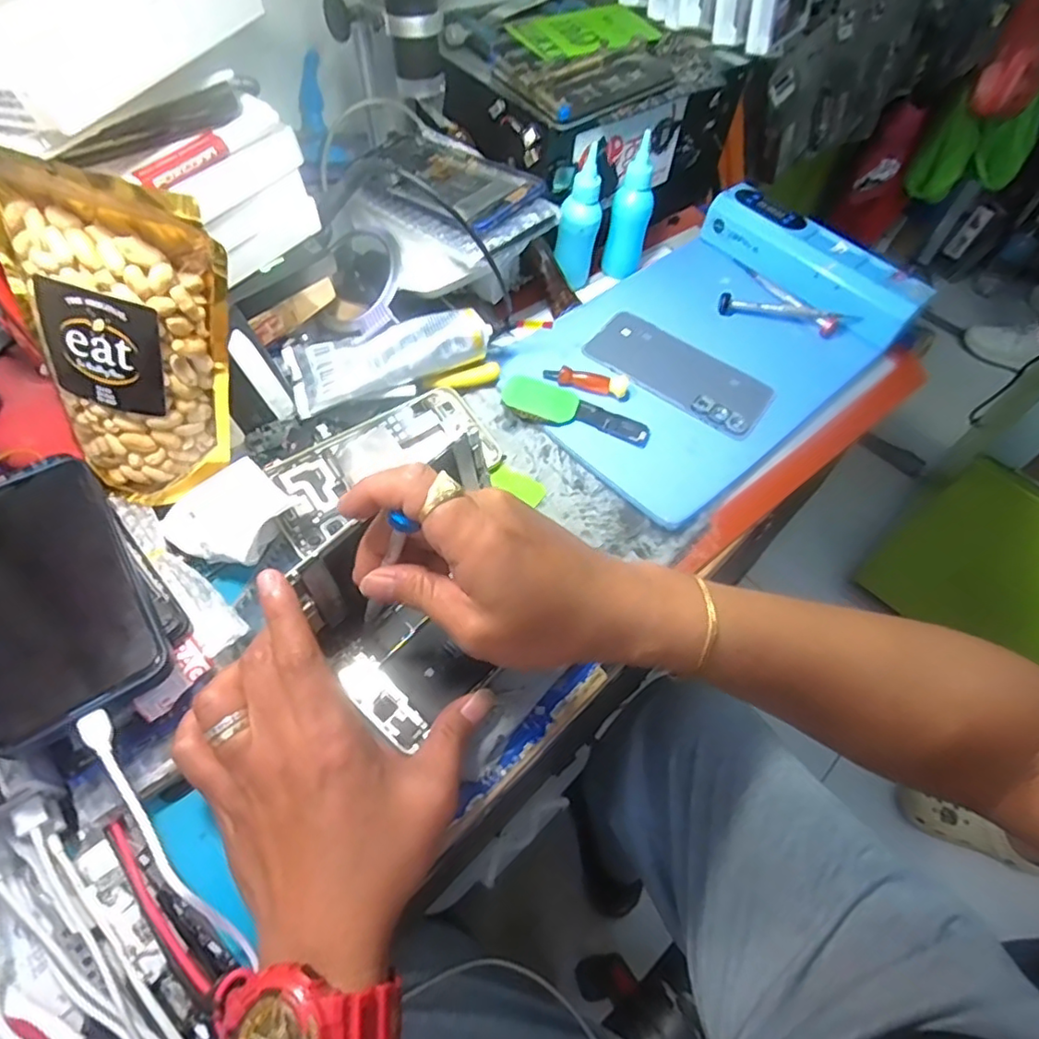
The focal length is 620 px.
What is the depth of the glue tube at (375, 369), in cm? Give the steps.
Edge pixels: (293, 384), (492, 334)
Physical span ≈ 15.0 cm
Apparent span = √((492 - 293)² + (384 - 334)²) = 205 px
Distance from the camera = focal length × physical span / apparent span = 620 × 15.0 / 205 = 45.4 cm
